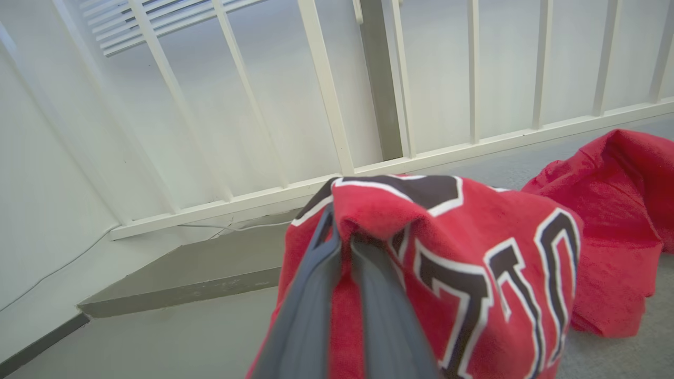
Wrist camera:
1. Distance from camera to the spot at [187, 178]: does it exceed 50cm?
yes
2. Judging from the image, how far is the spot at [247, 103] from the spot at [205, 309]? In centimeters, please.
Close to 70.4cm.
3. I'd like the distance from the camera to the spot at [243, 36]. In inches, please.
Roughly 32.6in.
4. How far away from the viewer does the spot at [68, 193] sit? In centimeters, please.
Maybe 76.4cm.
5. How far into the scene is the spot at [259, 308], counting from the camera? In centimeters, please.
Approximately 74.7cm.
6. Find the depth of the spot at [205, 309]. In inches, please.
31.2in from the camera.
